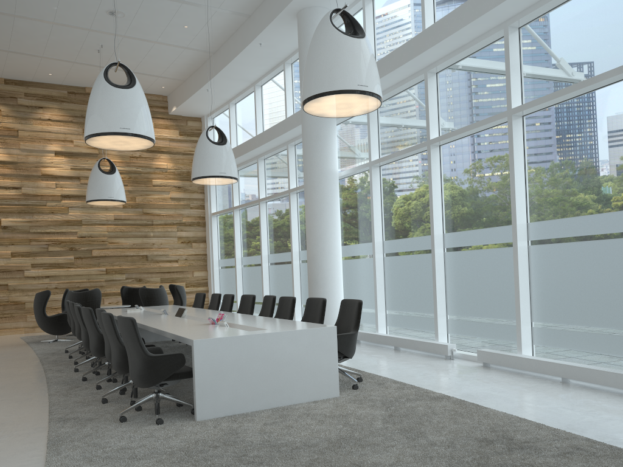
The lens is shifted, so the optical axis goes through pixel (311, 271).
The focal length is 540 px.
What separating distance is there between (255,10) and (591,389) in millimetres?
9430

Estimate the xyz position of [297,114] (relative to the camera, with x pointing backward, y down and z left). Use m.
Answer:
(-10.98, -3.18, 0.28)

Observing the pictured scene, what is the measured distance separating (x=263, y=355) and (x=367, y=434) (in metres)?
1.37

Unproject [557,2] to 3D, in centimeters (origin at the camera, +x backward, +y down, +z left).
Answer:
(-604, -301, -276)

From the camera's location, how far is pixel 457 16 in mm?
6855

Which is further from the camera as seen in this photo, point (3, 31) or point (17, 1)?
point (3, 31)

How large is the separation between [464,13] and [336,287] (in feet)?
16.2

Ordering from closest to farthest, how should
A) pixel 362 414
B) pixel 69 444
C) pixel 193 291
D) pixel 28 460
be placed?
pixel 28 460 → pixel 69 444 → pixel 362 414 → pixel 193 291

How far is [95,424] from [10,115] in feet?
40.2

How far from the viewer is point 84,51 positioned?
41.5ft

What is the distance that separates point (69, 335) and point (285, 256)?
5.55 metres

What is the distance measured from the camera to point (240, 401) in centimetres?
502

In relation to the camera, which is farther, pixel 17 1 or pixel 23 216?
pixel 23 216

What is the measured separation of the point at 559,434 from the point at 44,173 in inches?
562

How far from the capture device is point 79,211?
48.7ft

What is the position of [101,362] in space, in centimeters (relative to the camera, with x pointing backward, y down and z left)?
(-784, 133, 306)

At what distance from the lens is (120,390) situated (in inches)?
238

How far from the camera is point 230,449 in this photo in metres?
3.99

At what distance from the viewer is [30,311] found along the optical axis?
1425 centimetres

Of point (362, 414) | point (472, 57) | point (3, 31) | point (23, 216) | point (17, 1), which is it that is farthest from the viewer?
point (23, 216)

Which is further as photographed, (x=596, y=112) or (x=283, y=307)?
(x=283, y=307)

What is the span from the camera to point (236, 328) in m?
6.17

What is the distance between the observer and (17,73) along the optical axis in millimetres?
13834
